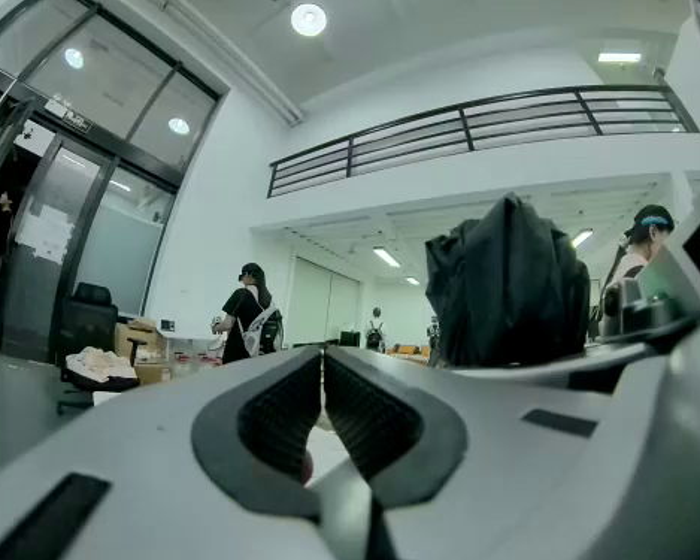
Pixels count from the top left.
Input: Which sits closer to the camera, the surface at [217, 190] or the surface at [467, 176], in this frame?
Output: surface at [467, 176]
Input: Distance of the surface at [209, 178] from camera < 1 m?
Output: no
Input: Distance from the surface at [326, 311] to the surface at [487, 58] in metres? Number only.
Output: 5.84
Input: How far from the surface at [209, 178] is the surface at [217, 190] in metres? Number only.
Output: 0.20
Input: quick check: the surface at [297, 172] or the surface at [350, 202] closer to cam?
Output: surface at [350, 202]
